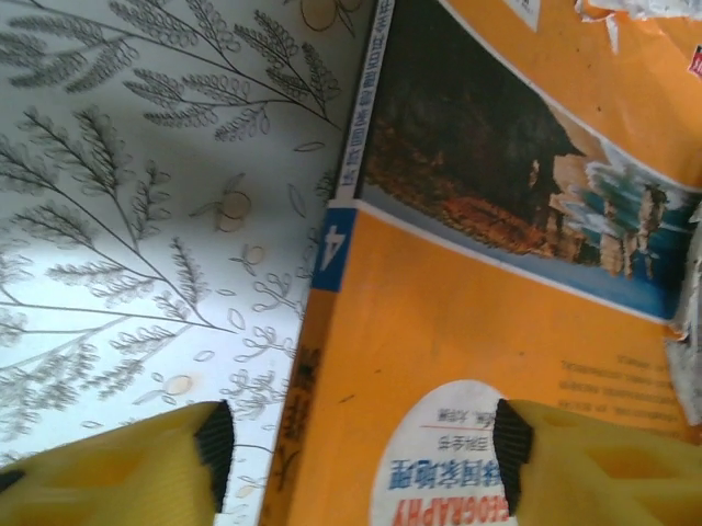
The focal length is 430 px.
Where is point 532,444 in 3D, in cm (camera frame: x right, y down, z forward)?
(3.1, 3.1, 7.3)

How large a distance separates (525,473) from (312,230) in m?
0.10

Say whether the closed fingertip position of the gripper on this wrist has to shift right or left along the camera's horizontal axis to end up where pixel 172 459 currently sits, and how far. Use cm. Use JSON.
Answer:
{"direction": "left", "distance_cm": 3.1}

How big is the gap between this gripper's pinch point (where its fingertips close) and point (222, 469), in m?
0.03

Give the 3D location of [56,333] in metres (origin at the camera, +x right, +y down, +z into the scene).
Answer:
(-0.082, 0.019, 0.116)

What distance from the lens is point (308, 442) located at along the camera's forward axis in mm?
80

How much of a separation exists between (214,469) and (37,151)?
7.9 centimetres

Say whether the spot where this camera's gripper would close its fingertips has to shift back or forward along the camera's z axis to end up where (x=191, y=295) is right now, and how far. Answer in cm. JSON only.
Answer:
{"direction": "forward", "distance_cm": 4.3}

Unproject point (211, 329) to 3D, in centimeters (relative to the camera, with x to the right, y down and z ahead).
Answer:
(-5.0, 2.3, 14.8)

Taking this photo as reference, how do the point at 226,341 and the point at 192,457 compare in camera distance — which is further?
the point at 226,341

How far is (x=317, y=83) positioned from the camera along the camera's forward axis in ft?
0.42

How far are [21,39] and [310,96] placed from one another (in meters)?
0.07

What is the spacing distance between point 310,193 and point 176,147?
0.05 m

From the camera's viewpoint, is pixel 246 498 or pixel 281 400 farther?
pixel 246 498

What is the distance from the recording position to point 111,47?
93 millimetres

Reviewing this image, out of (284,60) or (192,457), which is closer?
(192,457)

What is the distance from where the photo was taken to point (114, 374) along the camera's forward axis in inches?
5.26

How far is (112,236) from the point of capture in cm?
11.3

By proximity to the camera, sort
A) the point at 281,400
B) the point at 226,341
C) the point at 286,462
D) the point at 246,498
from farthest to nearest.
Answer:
the point at 246,498 > the point at 281,400 > the point at 226,341 > the point at 286,462

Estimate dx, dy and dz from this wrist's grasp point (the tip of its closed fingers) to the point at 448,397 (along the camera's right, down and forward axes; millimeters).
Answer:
(21, -2, 10)

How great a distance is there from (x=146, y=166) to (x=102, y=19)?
33 mm

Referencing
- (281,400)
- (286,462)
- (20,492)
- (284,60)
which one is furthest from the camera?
(281,400)

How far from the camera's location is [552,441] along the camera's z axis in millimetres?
70

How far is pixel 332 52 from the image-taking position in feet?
0.41

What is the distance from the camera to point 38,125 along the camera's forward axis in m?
0.09

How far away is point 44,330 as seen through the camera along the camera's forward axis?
114 millimetres
